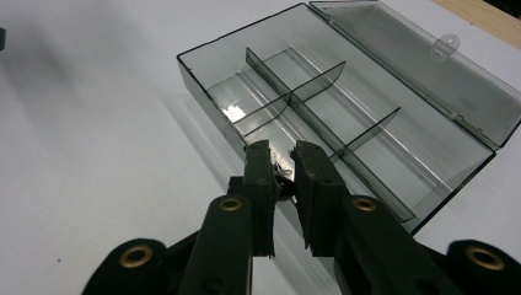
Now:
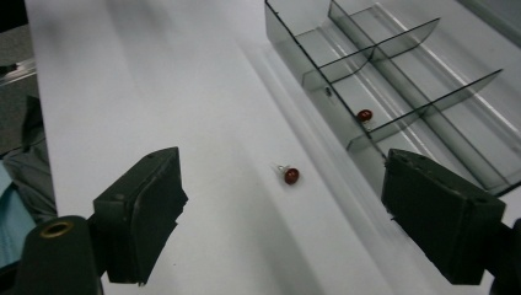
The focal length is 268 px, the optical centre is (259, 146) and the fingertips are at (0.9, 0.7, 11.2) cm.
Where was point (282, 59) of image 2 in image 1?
[203, 110]
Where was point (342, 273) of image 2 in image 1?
out of view
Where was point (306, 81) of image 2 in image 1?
[227, 134]
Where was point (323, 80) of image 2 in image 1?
[238, 135]
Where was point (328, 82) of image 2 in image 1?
[241, 137]
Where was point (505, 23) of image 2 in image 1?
[396, 70]
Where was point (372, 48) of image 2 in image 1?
[289, 94]
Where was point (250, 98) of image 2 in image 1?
[173, 155]
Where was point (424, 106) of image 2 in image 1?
[341, 148]
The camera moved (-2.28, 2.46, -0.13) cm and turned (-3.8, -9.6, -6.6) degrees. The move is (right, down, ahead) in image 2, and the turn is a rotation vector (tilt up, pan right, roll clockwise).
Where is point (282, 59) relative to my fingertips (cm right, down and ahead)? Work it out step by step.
Match in image 1: (203, 110)
Lens distortion: small
Without the rotation = (203, 110) rotated by (3.8, 9.6, 6.6) degrees = (254, 89)
Parallax in y = 89 − 59 = 30 px
Pixels from centre = 89 − 146 = -57 px
Depth = (focal length × move down − pixels from centre × move ahead) ÷ parallax = (268 × 2.46 − (-57) × (-0.13)) ÷ 30 = (659.28 − 7.41) ÷ 30 = 651.87 ÷ 30 = 21.7 cm
Right of the camera = (x − centre x) × depth ÷ focal length = (282 − 259) × 21.7 ÷ 268 = 1.9 cm
Down from the camera = (y − centre y) × depth ÷ focal length = (59 − 146) × 21.7 ÷ 268 = -7.0 cm
Offset = (right, down, depth) − fingertips = (1.9, -7.0, 21.7) − (0.9, 0.7, 11.2) = (1.0, -7.7, 10.5) cm
Is that point where the fingertips would close? no
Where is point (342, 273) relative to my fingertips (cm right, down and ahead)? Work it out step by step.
Match in image 1: out of view, so can't triangulate
Depth ≈ 15.4 cm
Right of the camera = (x − centre x) × depth ÷ focal length = (342 − 259) × 15.4 ÷ 268 = 4.8 cm
Down from the camera = (y − centre y) × depth ÷ focal length = (273 − 146) × 15.4 ÷ 268 = 7.3 cm
Offset = (right, down, depth) − fingertips = (4.8, 7.3, 15.4) − (0.9, 0.7, 11.2) = (3.9, 6.6, 4.2) cm
Is that point where the fingertips would close? no
